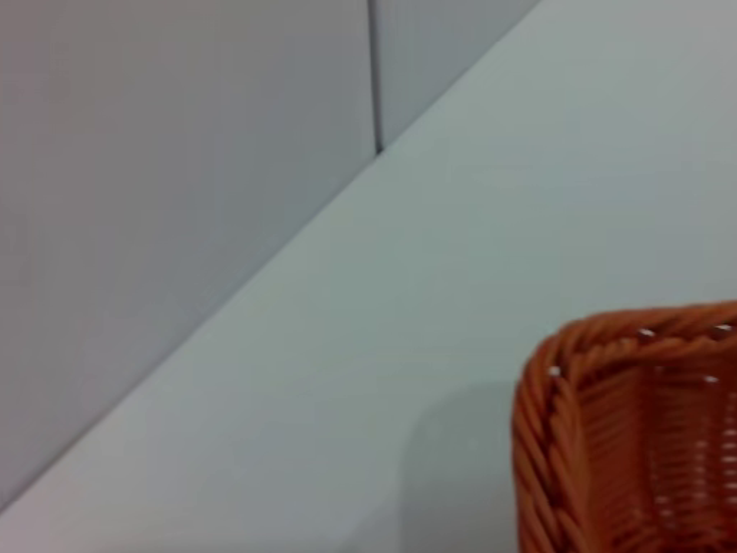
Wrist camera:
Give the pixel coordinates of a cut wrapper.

Not in view.

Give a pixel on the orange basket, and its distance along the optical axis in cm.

(674, 483), 27.9 cm

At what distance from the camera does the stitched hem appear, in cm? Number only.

Can't see any stitched hem.

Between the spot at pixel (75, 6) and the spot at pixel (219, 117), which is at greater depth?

spot at pixel (219, 117)

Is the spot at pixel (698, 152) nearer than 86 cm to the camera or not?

Yes.

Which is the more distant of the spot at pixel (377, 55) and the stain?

Not in frame.

